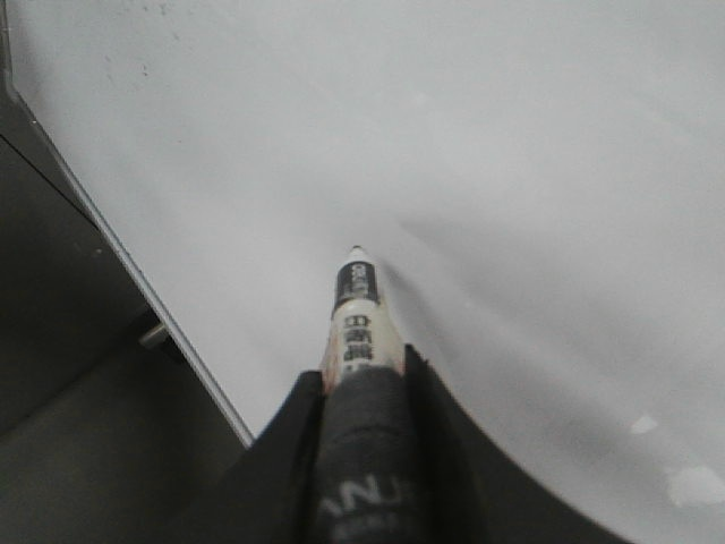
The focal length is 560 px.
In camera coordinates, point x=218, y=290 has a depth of 37.1 centimeters.
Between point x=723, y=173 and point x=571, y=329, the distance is 6.6 centimeters.
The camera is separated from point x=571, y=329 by 18.9 centimeters.
